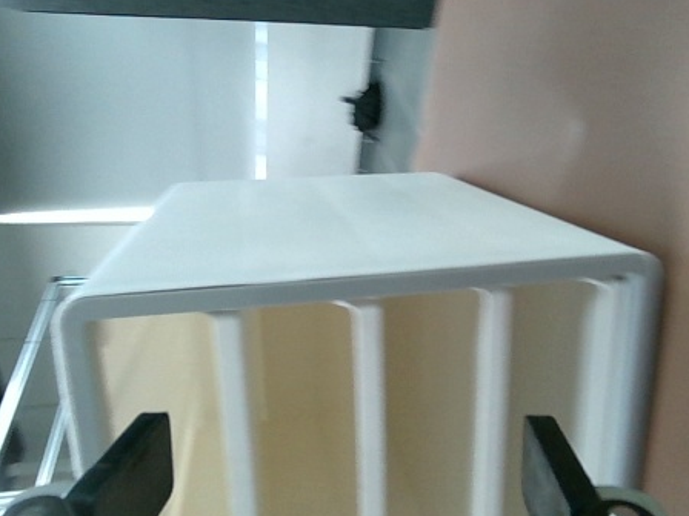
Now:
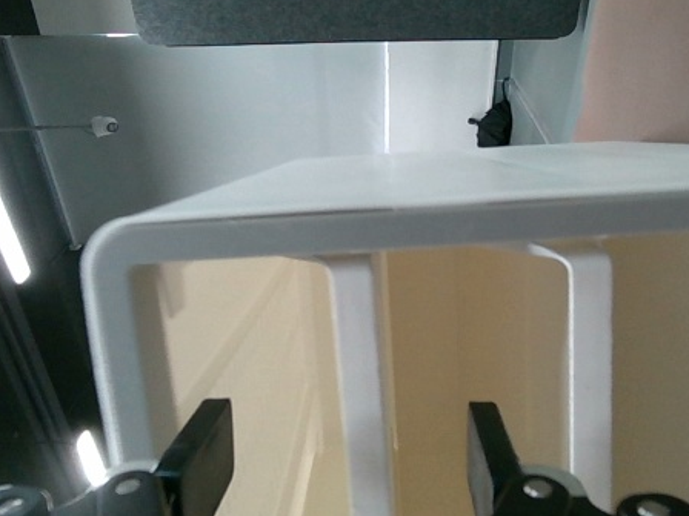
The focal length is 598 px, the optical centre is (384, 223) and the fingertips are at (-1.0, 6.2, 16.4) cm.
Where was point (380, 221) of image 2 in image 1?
[243, 291]
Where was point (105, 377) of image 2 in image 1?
[70, 407]
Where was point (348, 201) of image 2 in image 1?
[224, 277]
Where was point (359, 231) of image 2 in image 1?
[230, 297]
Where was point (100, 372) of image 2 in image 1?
[66, 403]
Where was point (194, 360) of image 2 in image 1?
[116, 370]
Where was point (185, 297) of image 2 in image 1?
[112, 329]
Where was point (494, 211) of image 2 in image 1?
[312, 286]
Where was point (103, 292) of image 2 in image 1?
[67, 340]
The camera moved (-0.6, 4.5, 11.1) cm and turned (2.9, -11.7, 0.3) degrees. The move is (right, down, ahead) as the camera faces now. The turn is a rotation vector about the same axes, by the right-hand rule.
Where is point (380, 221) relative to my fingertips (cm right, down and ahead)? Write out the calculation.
Same point in image 1: (243, 291)
Lens distortion: small
Corrected for the turn = (243, 291) rotated by (-2.9, 11.7, -0.3) degrees = (368, 320)
Shift in y = 320 − 221 = 99 px
Pixels from centre = 320 − 223 = 97 px
Depth = (focal length × move down − pixels from centre × move ahead) ÷ shift = (598 × 4.5 − 97 × 11.1) ÷ 99 = (2691 − 1076.7) ÷ 99 = 1614.3 ÷ 99 = 16.3 cm
Right of the camera = (x − centre x) × depth ÷ focal length = (380 − 384) × 16.3 ÷ 598 = -0.1 cm
Down from the camera = (y − centre y) × depth ÷ focal length = (221 − 223) × 16.3 ÷ 598 = -0.1 cm
Offset = (right, down, depth) − fingertips = (-0.1, -0.1, 16.3) − (-1.0, 6.2, 16.4) = (0.9, -6.3, -0.1) cm
Would the fingertips close on that exact spot? no
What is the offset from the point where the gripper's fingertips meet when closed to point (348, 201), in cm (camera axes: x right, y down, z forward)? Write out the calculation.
Same point in image 1: (224, 277)
Lens distortion: small
Corrected for the turn = (224, 277) rotated by (-2.9, 11.7, -0.3) degrees = (350, 306)
Shift in y = 306 − 201 = 105 px
Pixels from centre = 306 − 223 = 83 px
Depth = (focal length × move down − pixels from centre × move ahead) ÷ shift = (598 × 4.5 − 83 × 11.1) ÷ 105 = (2691 − 921.3) ÷ 105 = 1769.7 ÷ 105 = 16.9 cm
Right of the camera = (x − centre x) × depth ÷ focal length = (348 − 384) × 16.9 ÷ 598 = -1.0 cm
Down from the camera = (y − centre y) × depth ÷ focal length = (201 − 223) × 16.9 ÷ 598 = -0.6 cm
Offset = (right, down, depth) − fingertips = (-1.0, -0.6, 16.9) − (-1.0, 6.2, 16.4) = (0.0, -6.8, 0.5) cm
Would the fingertips close on that exact spot? no
